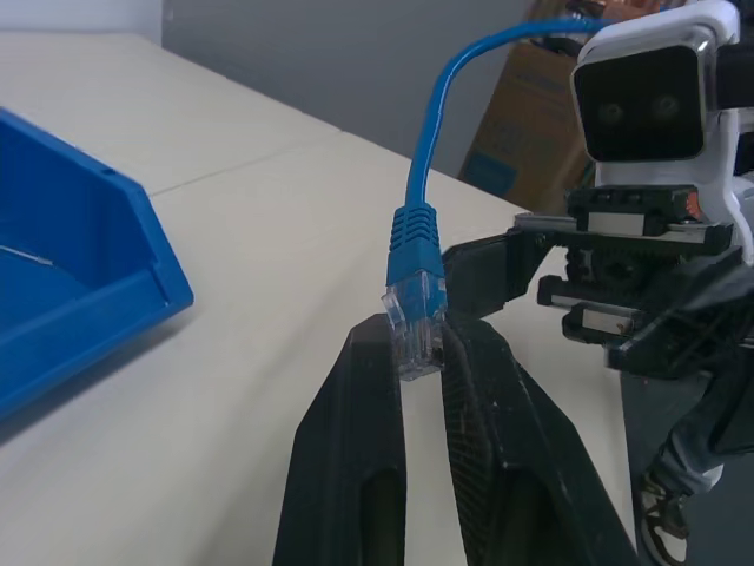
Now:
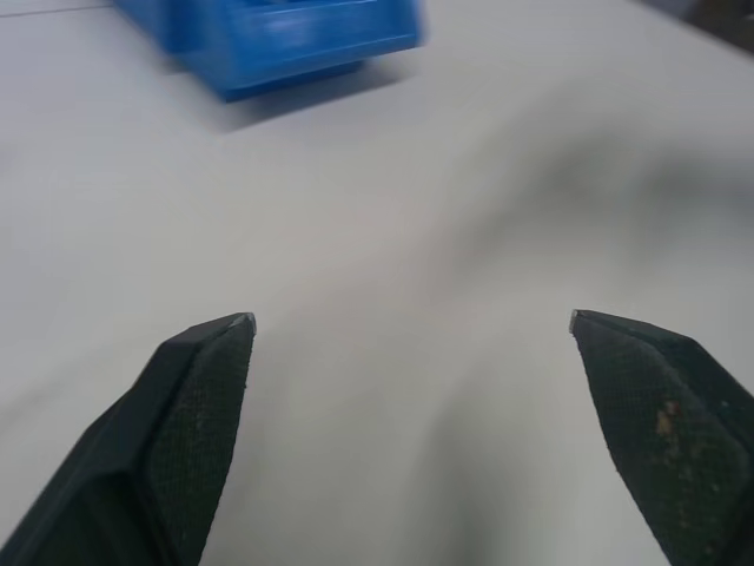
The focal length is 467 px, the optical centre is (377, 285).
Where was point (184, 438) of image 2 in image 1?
on the gripper
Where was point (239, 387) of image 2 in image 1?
on the gripper
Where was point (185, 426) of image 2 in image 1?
on the gripper
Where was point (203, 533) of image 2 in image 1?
on the gripper
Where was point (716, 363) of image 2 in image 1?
on the gripper
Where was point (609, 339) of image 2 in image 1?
on the gripper
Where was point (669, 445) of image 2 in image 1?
on the gripper
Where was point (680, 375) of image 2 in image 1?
on the gripper
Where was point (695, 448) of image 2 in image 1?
on the gripper
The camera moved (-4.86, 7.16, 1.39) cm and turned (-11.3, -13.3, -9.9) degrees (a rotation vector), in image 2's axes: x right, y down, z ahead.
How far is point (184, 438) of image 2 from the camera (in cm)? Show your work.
Match in image 1: it moves with the camera, so can't triangulate
Depth by eye: about 6.6 cm
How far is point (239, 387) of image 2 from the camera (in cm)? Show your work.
Match in image 1: it moves with the camera, so can't triangulate
Depth by eye: about 9.1 cm
